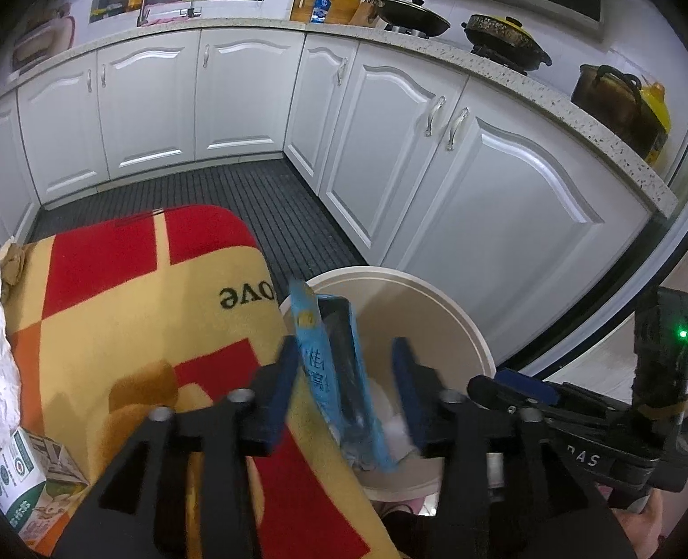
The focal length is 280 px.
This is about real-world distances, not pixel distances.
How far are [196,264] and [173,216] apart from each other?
7.3 cm

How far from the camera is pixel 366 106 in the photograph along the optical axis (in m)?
0.705

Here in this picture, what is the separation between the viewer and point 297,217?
41.92 inches

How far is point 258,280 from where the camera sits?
20.5 centimetres

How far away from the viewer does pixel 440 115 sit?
0.506m

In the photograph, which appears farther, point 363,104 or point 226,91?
point 226,91

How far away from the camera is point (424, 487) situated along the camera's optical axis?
0.180 m

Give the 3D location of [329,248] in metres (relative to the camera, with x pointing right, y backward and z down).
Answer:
(-0.054, -0.992, -0.113)

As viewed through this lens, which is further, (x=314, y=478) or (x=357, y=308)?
(x=357, y=308)

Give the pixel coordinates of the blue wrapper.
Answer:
(331, 371)

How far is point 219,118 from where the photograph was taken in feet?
3.271

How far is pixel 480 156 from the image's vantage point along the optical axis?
46.2 cm

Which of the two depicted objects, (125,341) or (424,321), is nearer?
(125,341)

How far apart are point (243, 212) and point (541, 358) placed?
1.067 m

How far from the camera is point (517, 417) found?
2.70 inches

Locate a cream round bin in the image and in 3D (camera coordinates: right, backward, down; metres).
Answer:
[460, 327], at (0.148, -0.322, 0.061)

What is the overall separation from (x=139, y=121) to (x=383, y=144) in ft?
3.392

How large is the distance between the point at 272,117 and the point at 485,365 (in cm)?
132.7

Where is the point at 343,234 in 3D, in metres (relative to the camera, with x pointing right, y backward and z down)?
(-0.003, -1.062, -0.174)
